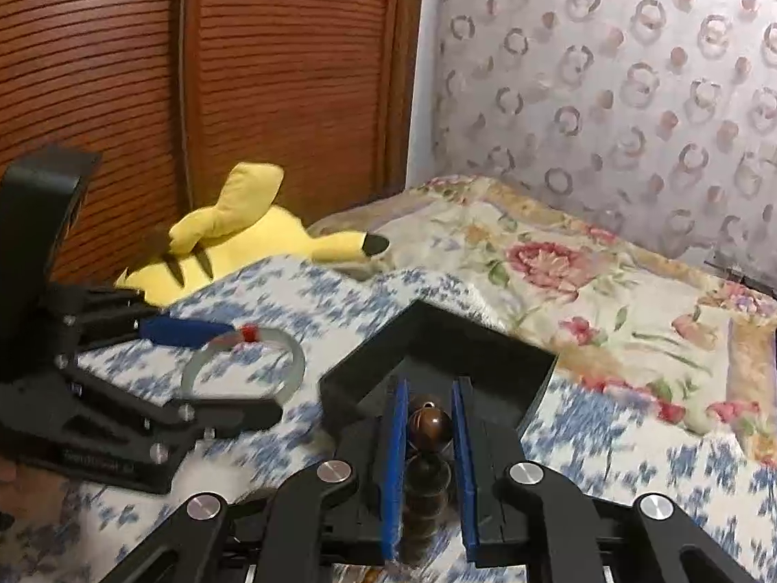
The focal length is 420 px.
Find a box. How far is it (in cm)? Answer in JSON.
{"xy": [429, 345], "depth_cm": 36.7}
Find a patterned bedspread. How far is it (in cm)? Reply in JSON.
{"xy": [608, 441], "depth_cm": 30.5}
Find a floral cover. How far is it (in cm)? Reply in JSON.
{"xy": [638, 323], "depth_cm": 95.0}
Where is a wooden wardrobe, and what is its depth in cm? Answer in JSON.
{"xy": [185, 1], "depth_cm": 61.3}
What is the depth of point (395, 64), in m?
1.270
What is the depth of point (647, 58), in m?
1.550
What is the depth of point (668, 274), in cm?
116.9
